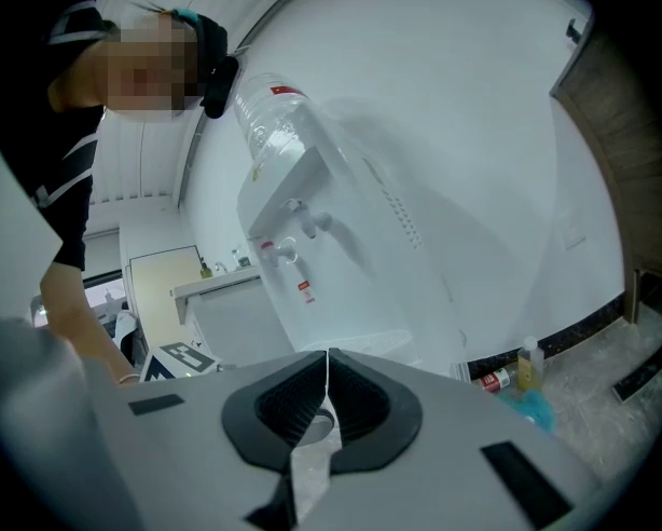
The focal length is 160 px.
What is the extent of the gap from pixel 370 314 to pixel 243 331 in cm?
69.9

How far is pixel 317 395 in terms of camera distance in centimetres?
9.1

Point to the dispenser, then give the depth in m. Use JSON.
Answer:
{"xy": [338, 253], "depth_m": 0.263}

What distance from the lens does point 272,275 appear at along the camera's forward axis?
0.356m

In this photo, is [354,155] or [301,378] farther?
[354,155]

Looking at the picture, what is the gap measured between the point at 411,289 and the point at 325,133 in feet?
0.790

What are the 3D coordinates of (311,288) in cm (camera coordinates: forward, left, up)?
(31.6, 3.9, -4.6)

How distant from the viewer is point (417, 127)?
37.5 cm

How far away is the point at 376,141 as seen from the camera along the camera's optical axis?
45.6 cm

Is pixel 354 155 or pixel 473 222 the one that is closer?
pixel 354 155

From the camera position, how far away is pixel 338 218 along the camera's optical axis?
0.249m

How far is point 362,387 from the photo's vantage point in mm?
67

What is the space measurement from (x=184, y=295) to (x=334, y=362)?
2.485 feet

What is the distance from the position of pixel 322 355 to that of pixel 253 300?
0.818 m

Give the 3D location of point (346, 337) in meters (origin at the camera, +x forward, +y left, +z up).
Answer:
(0.285, -0.029, -0.132)

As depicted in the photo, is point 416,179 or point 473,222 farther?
point 416,179

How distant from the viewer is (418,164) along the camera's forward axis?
0.411 metres

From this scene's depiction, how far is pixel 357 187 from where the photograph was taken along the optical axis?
18.9 centimetres
